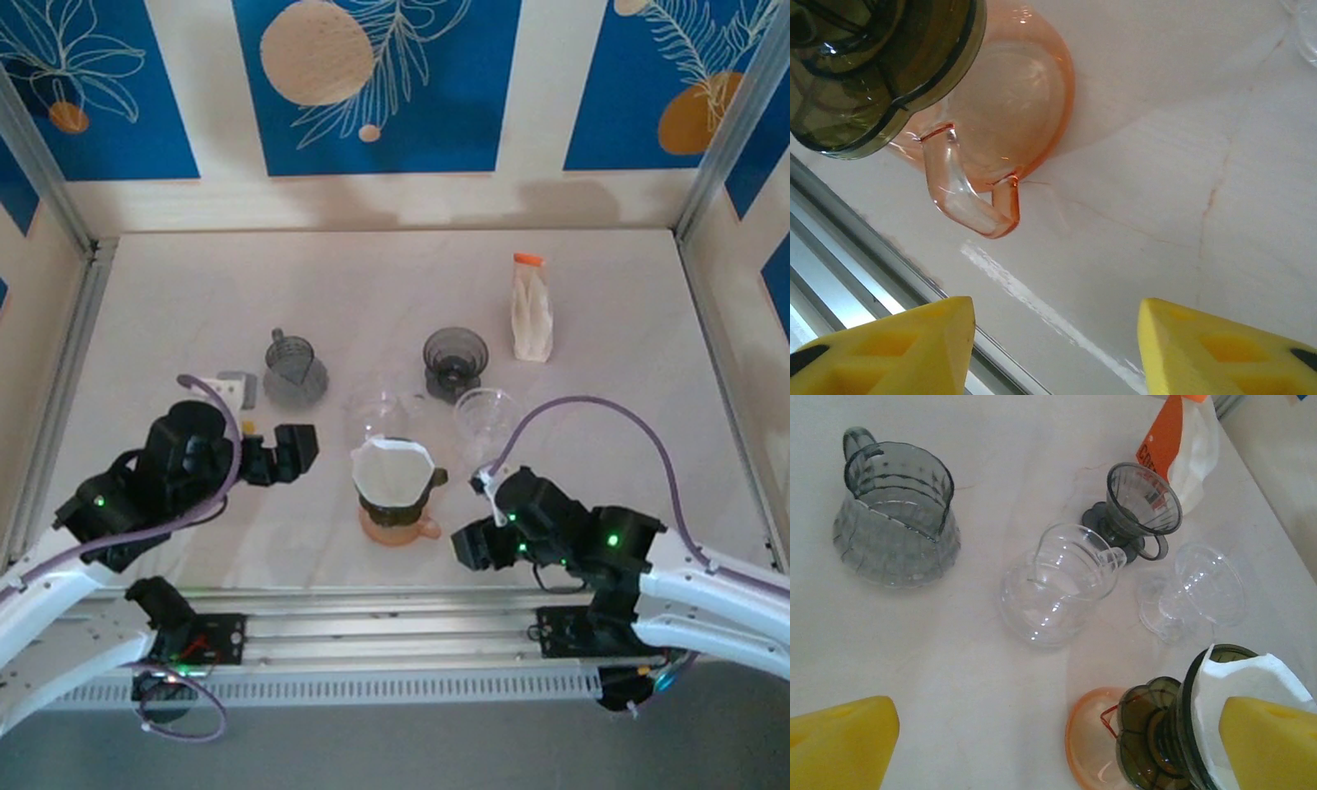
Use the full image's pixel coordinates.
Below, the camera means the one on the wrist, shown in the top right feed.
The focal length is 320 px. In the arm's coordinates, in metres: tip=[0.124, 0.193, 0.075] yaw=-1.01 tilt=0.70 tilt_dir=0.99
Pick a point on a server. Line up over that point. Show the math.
Server: pixel (1008, 99)
Spot straight below the gripper: (1101, 288)
Error right in the picture ≈ -0.051 m
Error up in the picture ≈ 0.103 m
Picture right, in the arm's axes = (cos(yaw), sin(yaw)) = (cos(-1.01), sin(-1.01)) = (0.532, -0.847)
Picture up, in the arm's axes = (-sin(yaw), cos(yaw)) = (0.847, 0.532)
Move = error right × picture right + error up × picture up = -0.051 × (0.532, -0.847) + 0.103 × (0.847, 0.532) = (0.060, 0.098) m
Target = tip + move = (0.124, 0.193) + (0.060, 0.098) = (0.184, 0.291) m
Distance to move = √(0.060² + 0.098²) = 0.115 m
Lined up before moving (within 0.02 m)? 0.115 ≥ 0.02, so no
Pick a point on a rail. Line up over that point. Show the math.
Rail: pixel (839, 239)
Spot straight below the gripper: (1101, 288)
Error right in the picture ≈ -0.181 m
Error up in the picture ≈ 0.024 m
Picture right, in the arm's axes = (cos(yaw), sin(yaw)) = (cos(-1.01), sin(-1.01)) = (0.532, -0.847)
Picture up, in the arm's axes = (-sin(yaw), cos(yaw)) = (0.847, 0.532)
Move = error right × picture right + error up × picture up = -0.181 × (0.532, -0.847) + 0.024 × (0.847, 0.532) = (-0.076, 0.166) m
Target = tip + move = (0.124, 0.193) + (-0.076, 0.166) = (0.048, 0.359) m
Distance to move = √((-0.076)² + 0.166²) = 0.183 m
Lined up before moving (within 0.02 m)? 0.183 ≥ 0.02, so no
